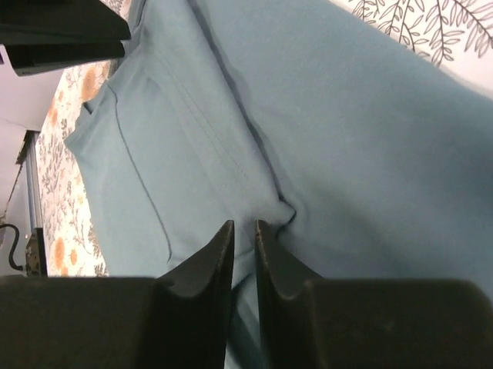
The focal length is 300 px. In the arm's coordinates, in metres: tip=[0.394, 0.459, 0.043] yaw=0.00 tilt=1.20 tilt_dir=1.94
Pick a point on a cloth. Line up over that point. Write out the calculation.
Cloth: at (278, 111)
Spot straight below the gripper: (262, 227)
Gap right in the picture ≈ 0.013 m
Gap up in the picture ≈ 0.061 m
Picture right, in the arm's axes = (cos(yaw), sin(yaw)) = (cos(0.00), sin(0.00)) = (1.000, 0.000)
Picture up, in the arm's axes = (-sin(yaw), cos(yaw)) = (0.000, 1.000)
Move = gap right · picture right + gap up · picture up = 0.013 · (1.000, 0.000) + 0.061 · (0.000, 1.000) = (0.013, 0.061) m
Target = tip + move = (0.394, 0.459) + (0.013, 0.061) = (0.407, 0.520) m
Length of the move = √(0.013² + 0.061²) = 0.062 m
Lined up to begin with (within 0.02 m)? 0.062 ≥ 0.02, so no
